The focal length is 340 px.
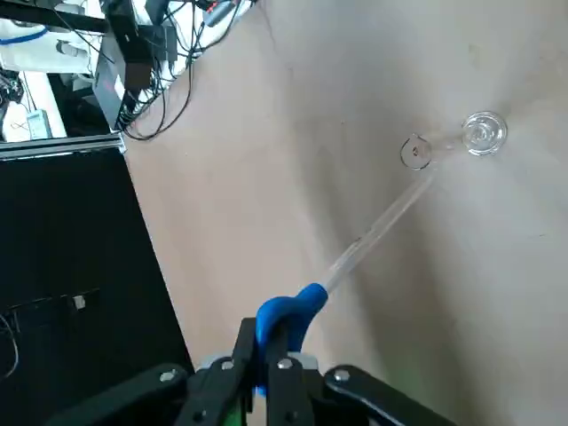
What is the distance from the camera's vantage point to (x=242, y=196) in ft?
2.88

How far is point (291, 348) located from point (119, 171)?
132.0 centimetres

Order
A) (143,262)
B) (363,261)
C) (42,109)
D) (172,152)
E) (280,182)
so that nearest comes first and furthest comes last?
1. (363,261)
2. (280,182)
3. (172,152)
4. (143,262)
5. (42,109)

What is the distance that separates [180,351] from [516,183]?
127.8cm

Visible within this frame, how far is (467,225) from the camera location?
0.53 meters

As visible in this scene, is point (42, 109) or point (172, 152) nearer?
point (172, 152)

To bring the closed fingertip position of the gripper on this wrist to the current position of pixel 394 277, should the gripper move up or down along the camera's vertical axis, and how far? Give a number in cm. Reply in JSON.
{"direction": "down", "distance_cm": 6.2}

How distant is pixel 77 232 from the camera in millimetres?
1182

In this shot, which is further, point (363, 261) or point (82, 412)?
point (363, 261)

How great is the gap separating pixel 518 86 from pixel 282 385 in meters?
0.51

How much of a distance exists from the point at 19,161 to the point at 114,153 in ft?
0.94

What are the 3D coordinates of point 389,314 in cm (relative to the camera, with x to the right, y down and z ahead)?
(20.2, 19.4, 66.4)

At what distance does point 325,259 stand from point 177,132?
59.2 centimetres

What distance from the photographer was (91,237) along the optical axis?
1206 millimetres

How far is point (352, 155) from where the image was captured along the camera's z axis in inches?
24.93

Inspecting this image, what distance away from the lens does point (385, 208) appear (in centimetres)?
61.5

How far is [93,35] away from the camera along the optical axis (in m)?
1.06

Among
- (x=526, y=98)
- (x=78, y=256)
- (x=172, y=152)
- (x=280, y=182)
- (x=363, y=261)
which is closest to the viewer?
(x=526, y=98)

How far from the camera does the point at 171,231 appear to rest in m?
1.18

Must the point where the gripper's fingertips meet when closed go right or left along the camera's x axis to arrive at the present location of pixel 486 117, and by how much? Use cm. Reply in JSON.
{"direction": "right", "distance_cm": 28.8}

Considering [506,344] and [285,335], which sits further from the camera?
[506,344]

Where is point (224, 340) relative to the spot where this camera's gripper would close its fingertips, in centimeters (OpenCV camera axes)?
(-18.8, 35.7, 96.5)

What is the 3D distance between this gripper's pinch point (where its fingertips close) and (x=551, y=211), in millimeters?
470

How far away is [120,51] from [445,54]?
2.742 feet

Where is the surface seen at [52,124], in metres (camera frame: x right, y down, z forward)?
(-1.242, -0.481, 1.821)

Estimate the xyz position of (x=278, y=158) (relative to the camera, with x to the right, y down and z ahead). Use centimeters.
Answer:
(-1.5, -12.4, 76.1)

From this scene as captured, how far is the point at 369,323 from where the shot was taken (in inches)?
27.63
